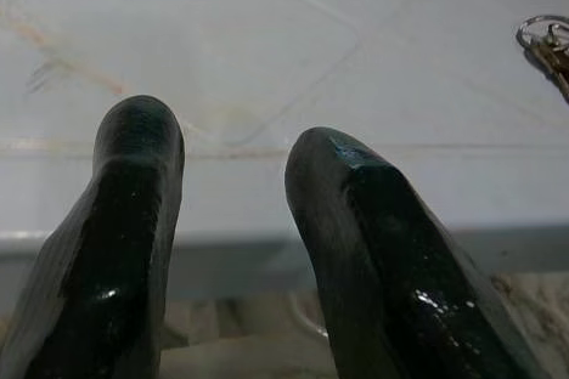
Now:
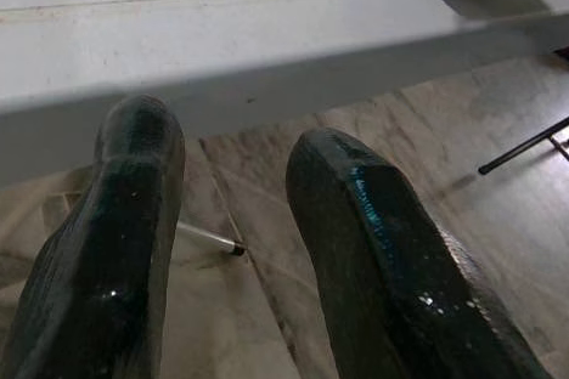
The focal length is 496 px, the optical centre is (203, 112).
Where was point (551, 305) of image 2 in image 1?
out of view
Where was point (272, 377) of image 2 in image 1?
out of view
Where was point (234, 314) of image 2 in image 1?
out of view
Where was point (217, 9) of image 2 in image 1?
[478, 160]
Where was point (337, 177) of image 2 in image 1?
on the gripper
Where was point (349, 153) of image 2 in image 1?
on the gripper
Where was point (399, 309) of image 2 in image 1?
on the gripper
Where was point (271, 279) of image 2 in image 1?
out of view
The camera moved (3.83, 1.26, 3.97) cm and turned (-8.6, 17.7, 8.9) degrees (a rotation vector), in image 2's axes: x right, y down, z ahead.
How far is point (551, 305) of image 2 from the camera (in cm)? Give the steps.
Match in image 1: out of view, so can't triangulate
Depth by eye ~ 109.5 cm
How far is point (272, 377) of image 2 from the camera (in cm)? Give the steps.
Match in image 1: out of view, so can't triangulate
Depth by eye ~ 82.8 cm
